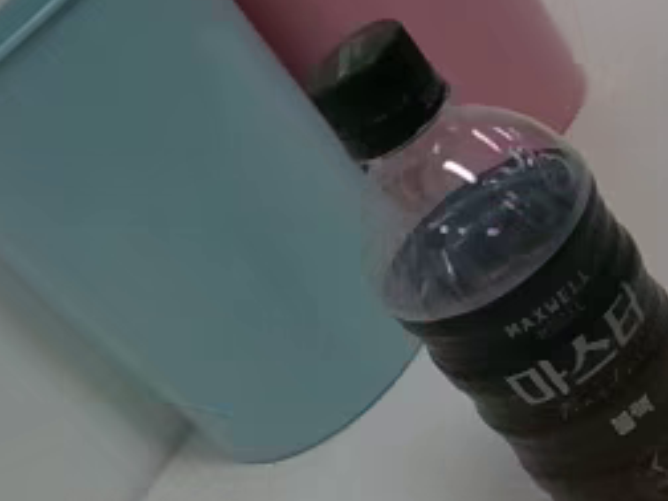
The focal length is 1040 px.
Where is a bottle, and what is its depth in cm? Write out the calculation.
Pixel: (552, 337)
Edge pixels: (432, 362), (611, 212)
Size in pixels = √((611 - 432)² + (362 - 212)²) = 234 px
True size ≈ 6.5 cm
Depth = focal length · true size / size in pixels = 1040 · 6.5 / 234 = 28.9 cm
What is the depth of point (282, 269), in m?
0.459
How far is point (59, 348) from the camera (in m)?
0.542
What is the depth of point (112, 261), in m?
0.435
